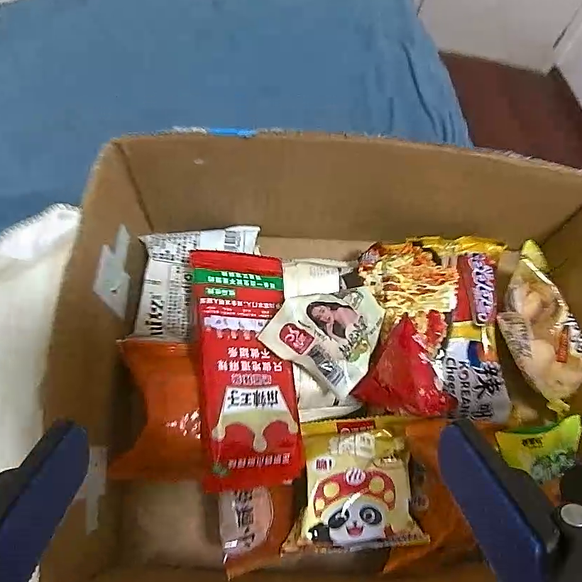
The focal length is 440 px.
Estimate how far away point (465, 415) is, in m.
0.236
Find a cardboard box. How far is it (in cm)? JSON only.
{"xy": [319, 196], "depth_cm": 26.1}
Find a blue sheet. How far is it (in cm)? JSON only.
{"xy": [294, 39], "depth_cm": 81.3}
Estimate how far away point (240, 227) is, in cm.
29.1
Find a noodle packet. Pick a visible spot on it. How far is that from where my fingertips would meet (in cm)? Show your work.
Where the fingertips would meet: pixel (259, 408), depth ≈ 13.1 cm
Noodle packet: pixel (251, 436), depth ≈ 21.3 cm
Ahead = object depth - fingertip depth = 21.3 - 13.1 = 8.2 cm
Right of the fingertips ≈ -0.4 cm
Down from the fingertips ≈ 3.7 cm
Total distance = sqrt(ahead^2 + right^2 + down^2) = sqrt(8.2^2 + (-0.4)^2 + 3.7^2) = 9.0 cm
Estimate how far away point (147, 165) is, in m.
0.236
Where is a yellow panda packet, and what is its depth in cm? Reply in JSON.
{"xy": [358, 490], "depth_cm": 21.9}
